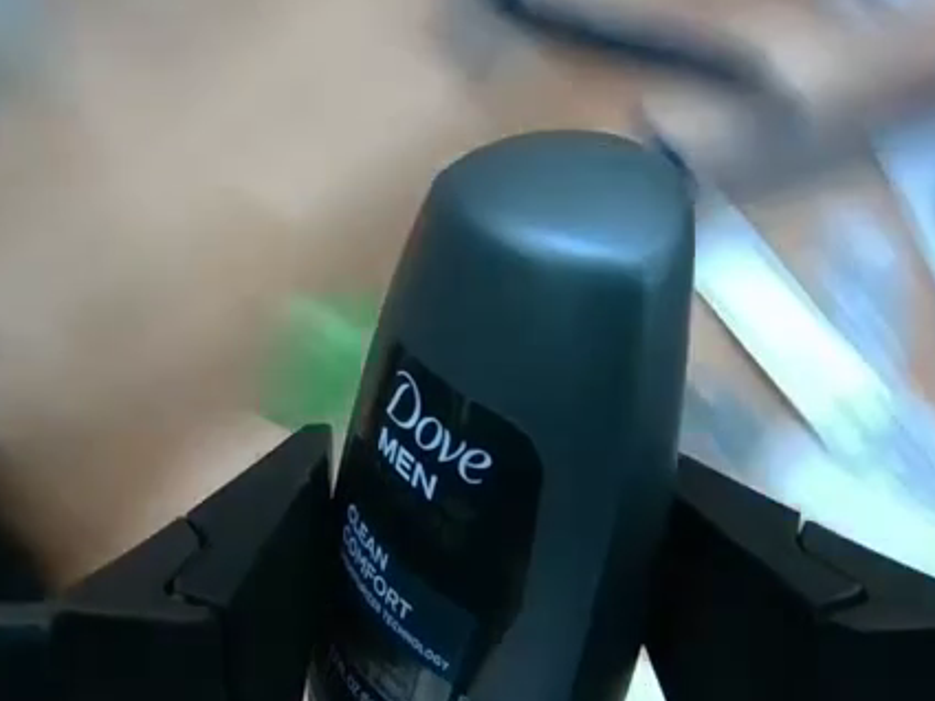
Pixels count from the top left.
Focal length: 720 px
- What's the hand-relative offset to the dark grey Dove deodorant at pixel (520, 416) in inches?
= right by 0.1, then up by 1.0, then back by 1.4
